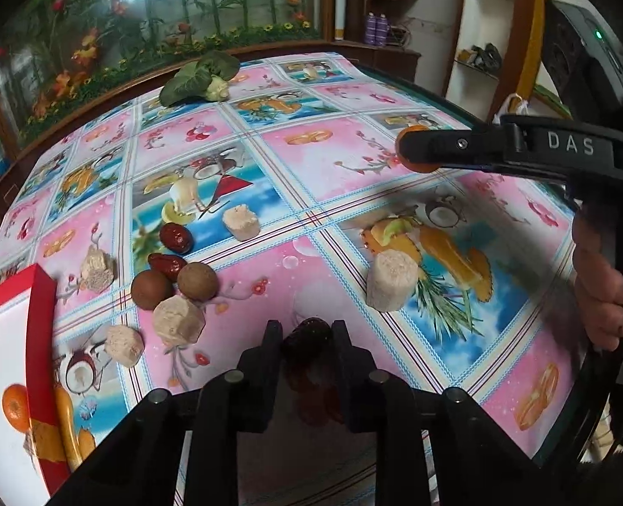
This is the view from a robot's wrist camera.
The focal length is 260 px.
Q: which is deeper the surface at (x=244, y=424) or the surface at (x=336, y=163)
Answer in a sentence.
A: As for the surface at (x=244, y=424) and the surface at (x=336, y=163), the farther away is the surface at (x=336, y=163).
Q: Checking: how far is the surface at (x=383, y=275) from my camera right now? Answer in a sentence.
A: The distance from the camera to the surface at (x=383, y=275) is 12 centimetres.
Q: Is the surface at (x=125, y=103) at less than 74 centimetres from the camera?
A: Yes.
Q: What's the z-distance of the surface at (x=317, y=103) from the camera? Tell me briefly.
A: The surface at (x=317, y=103) sits 33 centimetres from the camera.
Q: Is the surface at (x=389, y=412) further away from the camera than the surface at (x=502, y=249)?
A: No.
